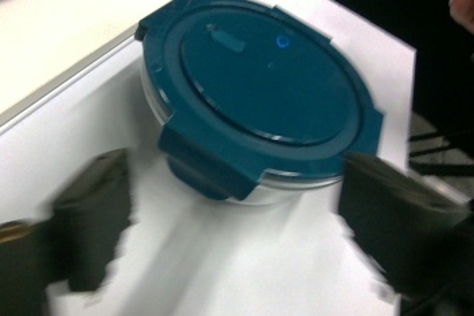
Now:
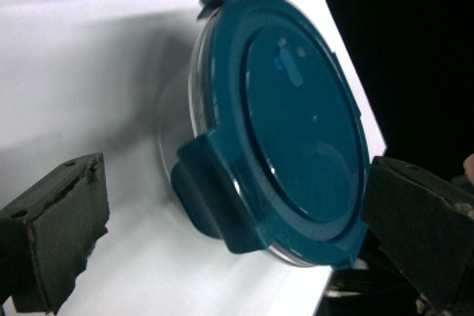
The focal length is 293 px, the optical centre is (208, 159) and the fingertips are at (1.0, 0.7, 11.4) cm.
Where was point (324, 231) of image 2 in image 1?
[334, 143]
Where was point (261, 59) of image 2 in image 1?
[195, 49]
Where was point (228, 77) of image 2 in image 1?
[169, 73]
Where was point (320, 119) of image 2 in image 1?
[277, 63]
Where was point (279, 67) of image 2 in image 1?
[216, 46]
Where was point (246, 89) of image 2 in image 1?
[189, 75]
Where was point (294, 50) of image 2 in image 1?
[227, 26]
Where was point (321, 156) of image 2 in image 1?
[293, 90]
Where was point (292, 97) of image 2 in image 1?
[238, 61]
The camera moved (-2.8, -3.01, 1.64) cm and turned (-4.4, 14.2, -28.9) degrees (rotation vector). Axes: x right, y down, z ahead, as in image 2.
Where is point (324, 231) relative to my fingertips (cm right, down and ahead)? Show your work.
In image 1: (334, 143)
Lens distortion: small
Corrected for the turn = (334, 143) rotated by (4.4, -14.2, 28.9) degrees = (256, 165)
Shift in x = 256 - 324 = -68 px
Pixels from centre = 256 - 208 = 48 px
Depth = (focal length * move right - pixels from centre * move ahead) / shift = (293 * (-2.8) - 48 * 1.64) / (-68) = (-820.4 - 78.72) / (-68) = -899.12 / (-68) = 13.2 cm
Right of the camera = (x - centre x) * depth / focal length = (324 - 208) * 13.2 / 293 = 5.2 cm
Down from the camera = (y - centre y) * depth / focal length = (231 - 159) * 13.2 / 293 = 3.2 cm
Offset = (right, down, depth) - fingertips = (5.2, 3.2, 13.2) - (1.0, 0.7, 11.4) = (4.2, 2.5, 1.8) cm
Is that point where the fingertips would close? no
